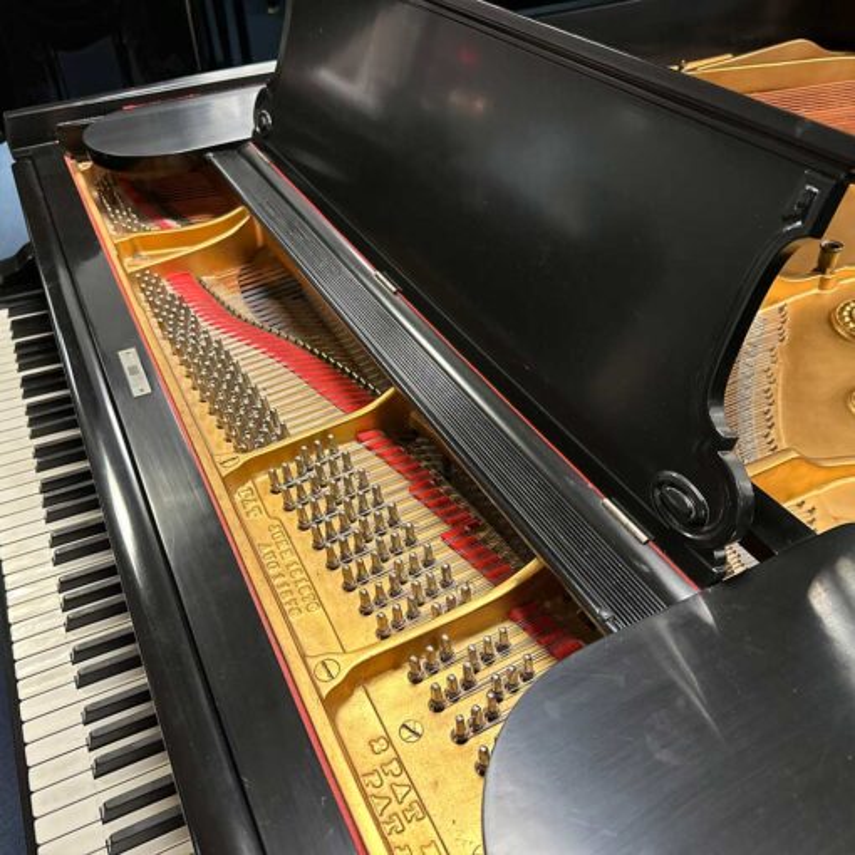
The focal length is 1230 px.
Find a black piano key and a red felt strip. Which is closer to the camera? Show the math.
Black piano key: at (138, 800), depth ~ 120.9 cm
Red felt strip: at (272, 346), depth ~ 159.2 cm
Comparison: 120.9 < 159.2
Closer to the camera: black piano key
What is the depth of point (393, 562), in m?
1.300
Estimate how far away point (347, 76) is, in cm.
154.3
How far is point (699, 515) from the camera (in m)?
1.120
